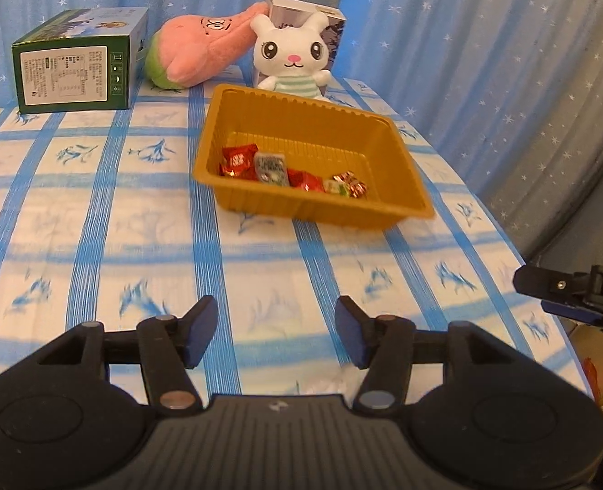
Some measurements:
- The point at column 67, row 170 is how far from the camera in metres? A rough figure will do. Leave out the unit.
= 0.34
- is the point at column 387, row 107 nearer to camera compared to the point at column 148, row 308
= no
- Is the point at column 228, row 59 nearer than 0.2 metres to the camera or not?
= no
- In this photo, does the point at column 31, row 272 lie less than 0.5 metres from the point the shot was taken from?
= yes
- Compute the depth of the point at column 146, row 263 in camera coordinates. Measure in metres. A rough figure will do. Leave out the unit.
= 0.30
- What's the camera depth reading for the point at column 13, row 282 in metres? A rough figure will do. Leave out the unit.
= 0.24
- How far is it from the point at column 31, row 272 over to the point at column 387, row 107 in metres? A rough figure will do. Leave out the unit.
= 0.73
